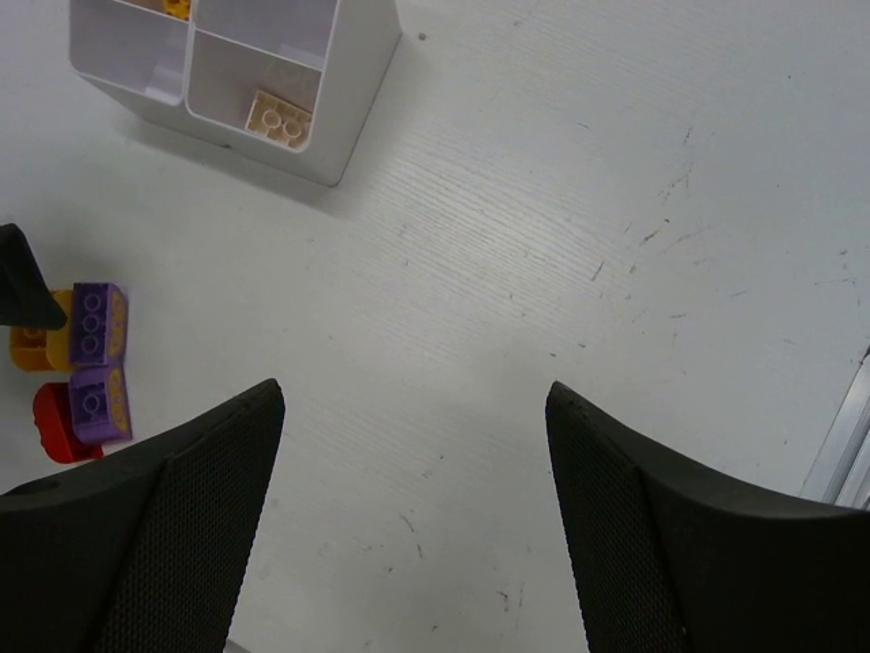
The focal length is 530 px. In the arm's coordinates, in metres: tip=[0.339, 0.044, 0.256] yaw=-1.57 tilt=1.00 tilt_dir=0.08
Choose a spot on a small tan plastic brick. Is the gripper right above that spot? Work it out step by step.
Small tan plastic brick: at (273, 119)
Going straight down, the gripper lands at: (463, 392)
Gap right in the image ≈ -0.141 m
Gap up in the image ≈ 0.201 m
Image right, in the arm's axes = (cos(yaw), sin(yaw)) = (cos(-1.57), sin(-1.57)) = (0.001, -1.000)
Image up, in the arm's axes = (-sin(yaw), cos(yaw)) = (1.000, 0.001)
Move = gap right · image right + gap up · image up = -0.141 · (0.001, -1.000) + 0.201 · (1.000, 0.001) = (0.201, 0.141) m
Goal = tip + move = (0.339, 0.044) + (0.201, 0.141) = (0.540, 0.185) m
Length of the move = √(0.201² + 0.141²) = 0.246 m
Lined up (within 0.02 m)? 0.246 ≥ 0.02, so no
